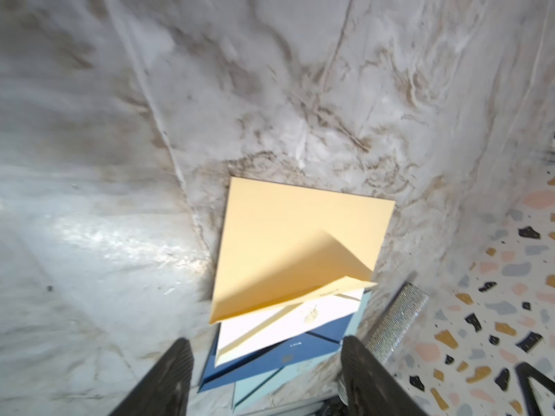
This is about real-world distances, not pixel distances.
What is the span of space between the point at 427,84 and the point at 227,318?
27.9 cm

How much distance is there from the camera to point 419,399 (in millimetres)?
674

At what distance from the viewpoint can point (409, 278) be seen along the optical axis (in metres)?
0.42

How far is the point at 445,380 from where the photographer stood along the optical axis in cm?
65.6

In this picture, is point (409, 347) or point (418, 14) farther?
point (409, 347)

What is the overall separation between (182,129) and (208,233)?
0.220 feet

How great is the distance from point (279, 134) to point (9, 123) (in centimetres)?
13.3

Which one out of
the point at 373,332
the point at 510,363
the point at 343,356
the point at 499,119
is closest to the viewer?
the point at 343,356

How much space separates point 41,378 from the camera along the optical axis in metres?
0.14

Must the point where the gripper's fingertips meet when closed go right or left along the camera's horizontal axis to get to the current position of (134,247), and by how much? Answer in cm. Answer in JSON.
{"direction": "left", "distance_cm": 8.4}

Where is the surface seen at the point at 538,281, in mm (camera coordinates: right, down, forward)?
(663, 176, 618)

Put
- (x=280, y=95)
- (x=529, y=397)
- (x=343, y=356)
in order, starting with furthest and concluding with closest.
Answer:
(x=529, y=397) > (x=280, y=95) > (x=343, y=356)

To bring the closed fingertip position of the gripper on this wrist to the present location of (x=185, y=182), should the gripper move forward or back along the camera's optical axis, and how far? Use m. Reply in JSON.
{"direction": "forward", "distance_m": 0.046}

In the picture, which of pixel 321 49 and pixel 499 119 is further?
pixel 499 119

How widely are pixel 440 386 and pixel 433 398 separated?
0.123 feet

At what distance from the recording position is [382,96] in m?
0.21

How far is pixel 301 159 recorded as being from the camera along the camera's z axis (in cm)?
18.4

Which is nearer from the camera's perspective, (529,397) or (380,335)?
(529,397)

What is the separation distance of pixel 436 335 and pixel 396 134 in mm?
715

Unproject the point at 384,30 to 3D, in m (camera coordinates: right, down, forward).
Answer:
(0.079, -0.123, 0.182)

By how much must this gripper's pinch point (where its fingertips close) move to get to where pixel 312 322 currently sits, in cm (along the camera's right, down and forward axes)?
(4.6, 7.7, 18.7)

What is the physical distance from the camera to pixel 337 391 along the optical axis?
0.45 m

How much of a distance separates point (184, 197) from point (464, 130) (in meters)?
0.36

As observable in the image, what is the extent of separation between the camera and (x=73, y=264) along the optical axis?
0.402ft

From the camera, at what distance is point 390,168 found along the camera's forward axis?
0.26 metres

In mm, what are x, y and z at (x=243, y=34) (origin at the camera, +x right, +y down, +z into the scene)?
(-19, -88, 129)

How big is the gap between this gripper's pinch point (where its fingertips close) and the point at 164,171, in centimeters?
10.2
